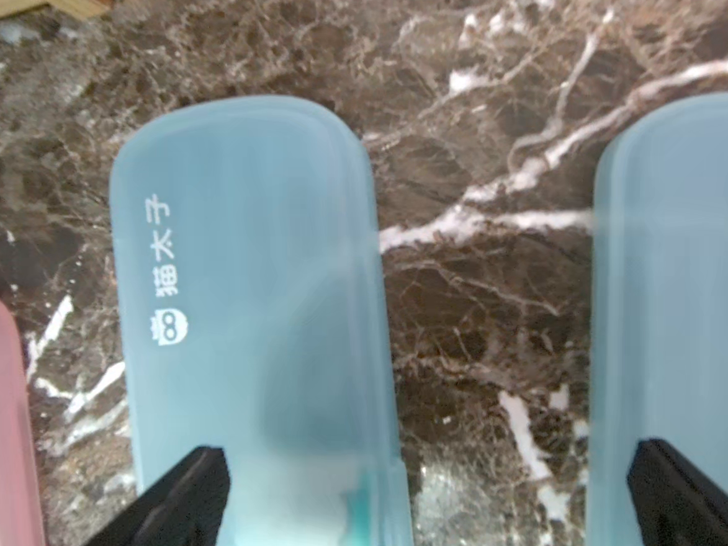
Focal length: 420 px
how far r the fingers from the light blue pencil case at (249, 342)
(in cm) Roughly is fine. Approx. 7 centimetres
